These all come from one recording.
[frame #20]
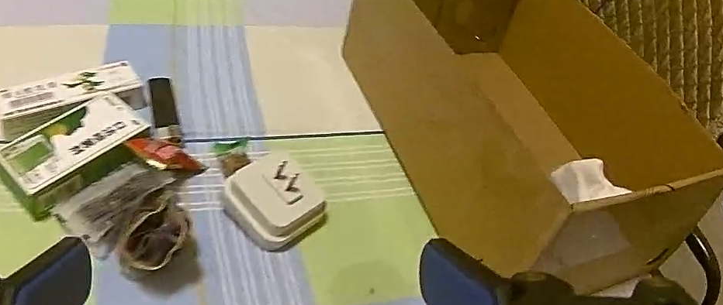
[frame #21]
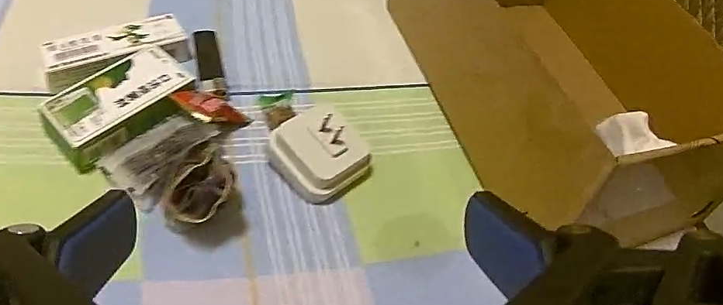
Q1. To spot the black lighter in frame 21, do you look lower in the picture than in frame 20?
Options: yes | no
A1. no

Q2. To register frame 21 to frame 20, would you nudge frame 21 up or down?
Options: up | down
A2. down

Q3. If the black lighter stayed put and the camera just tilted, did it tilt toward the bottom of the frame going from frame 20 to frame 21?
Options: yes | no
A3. yes

